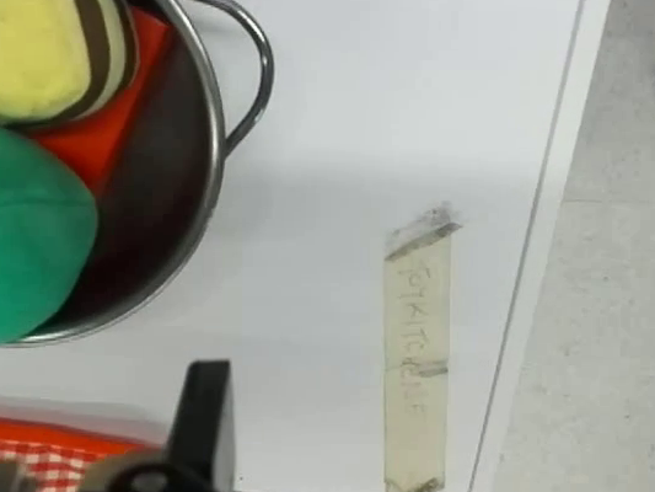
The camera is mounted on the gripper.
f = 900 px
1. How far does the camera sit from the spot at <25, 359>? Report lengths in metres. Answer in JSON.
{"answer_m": 0.319}
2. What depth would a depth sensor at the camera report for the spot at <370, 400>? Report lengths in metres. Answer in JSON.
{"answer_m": 0.340}
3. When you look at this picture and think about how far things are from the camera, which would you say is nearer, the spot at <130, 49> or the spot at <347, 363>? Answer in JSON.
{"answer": "spot at <130, 49>"}
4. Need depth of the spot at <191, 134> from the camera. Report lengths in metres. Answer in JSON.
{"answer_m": 0.274}
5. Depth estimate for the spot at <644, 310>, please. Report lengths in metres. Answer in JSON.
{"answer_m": 1.220}
